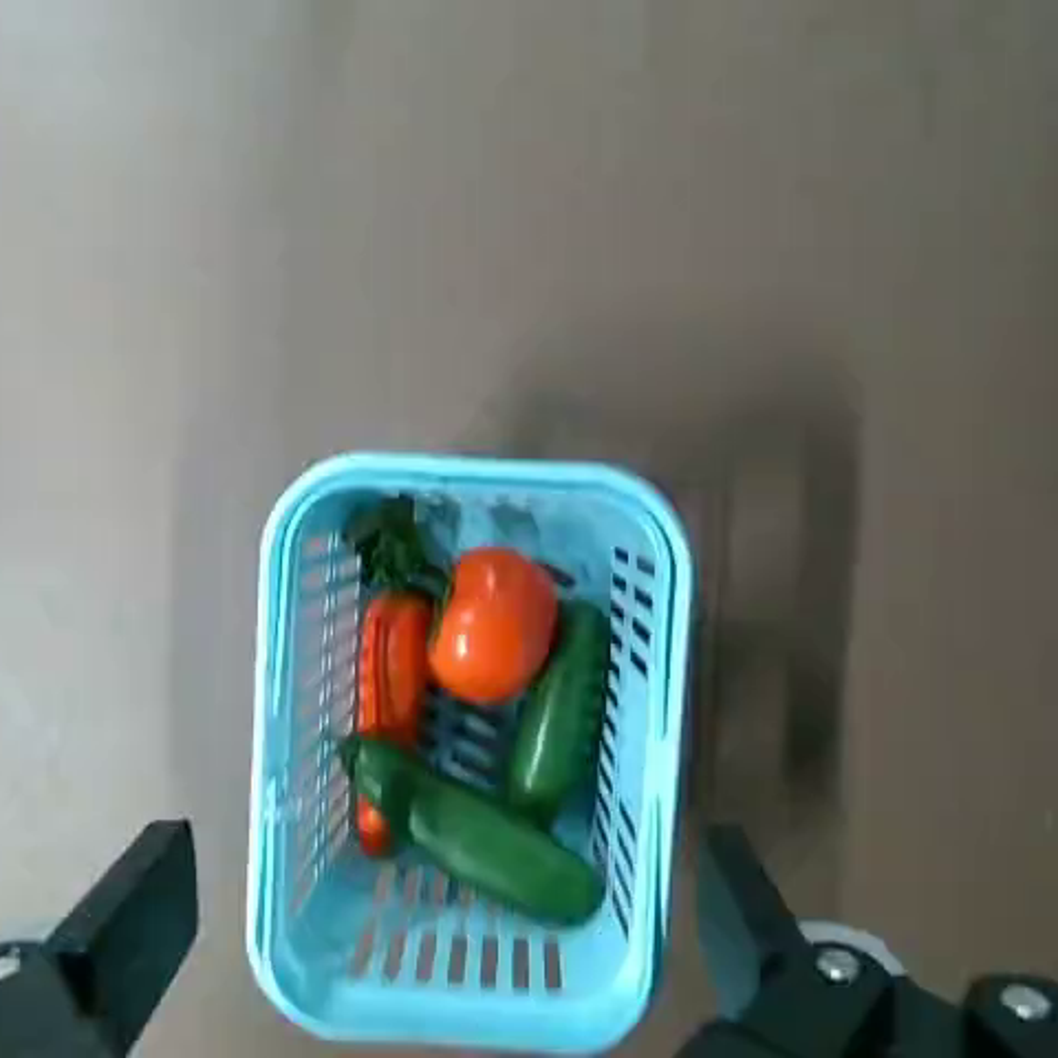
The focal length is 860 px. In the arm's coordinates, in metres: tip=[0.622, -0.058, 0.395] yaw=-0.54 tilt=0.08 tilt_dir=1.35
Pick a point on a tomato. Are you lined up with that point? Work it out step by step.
Tomato: at (490, 627)
Spot straight below the gripper: (500, 611)
Gap right in the picture ≈ -0.006 m
Gap up in the picture ≈ -0.008 m
Picture right, in the arm's axes = (cos(yaw), sin(yaw)) = (cos(-0.54), sin(-0.54)) = (0.858, -0.514)
Picture up, in the arm's axes = (-sin(yaw), cos(yaw)) = (0.514, 0.858)
Move = gap right * picture right + gap up * picture up = -0.006 * (0.858, -0.514) + (-0.008) * (0.514, 0.858) = (-0.009, -0.004) m
Goal = tip + move = (0.622, -0.058) + (-0.009, -0.004) = (0.613, -0.062) m
Length of the move = sqrt((-0.009)^2 + (-0.004)^2) = 0.010 m
Lined up (within 0.02 m)? 0.010 < 0.02, so yes
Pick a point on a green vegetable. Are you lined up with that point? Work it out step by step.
Green vegetable: at (501, 845)
Spot straight below the gripper: (500, 611)
Gap right in the picture ≈ 0.001 m
Gap up in the picture ≈ -0.131 m
Picture right, in the arm's axes = (cos(yaw), sin(yaw)) = (cos(-0.54), sin(-0.54)) = (0.858, -0.514)
Picture up, in the arm's axes = (-sin(yaw), cos(yaw)) = (0.514, 0.858)
Move = gap right * picture right + gap up * picture up = 0.001 * (0.858, -0.514) + (-0.131) * (0.514, 0.858) = (-0.066, -0.113) m
Goal = tip + move = (0.622, -0.058) + (-0.066, -0.113) = (0.556, -0.171) m
Length of the move = sqrt((-0.066)^2 + (-0.113)^2) = 0.131 m
Lined up (within 0.02 m)? 0.131 >= 0.02, so no
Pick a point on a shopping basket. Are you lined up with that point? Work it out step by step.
Shopping basket: at (305, 882)
Spot straight below the gripper: (500, 611)
Gap right in the picture ≈ -0.103 m
Gap up in the picture ≈ -0.141 m
Picture right, in the arm's axes = (cos(yaw), sin(yaw)) = (cos(-0.54), sin(-0.54)) = (0.858, -0.514)
Picture up, in the arm's axes = (-sin(yaw), cos(yaw)) = (0.514, 0.858)
Move = gap right * picture right + gap up * picture up = -0.103 * (0.858, -0.514) + (-0.141) * (0.514, 0.858) = (-0.161, -0.068) m
Goal = tip + move = (0.622, -0.058) + (-0.161, -0.068) = (0.461, -0.126) m
Length of the move = sqrt((-0.161)^2 + (-0.068)^2) = 0.175 m
Lined up (within 0.02 m)? 0.175 >= 0.02, so no
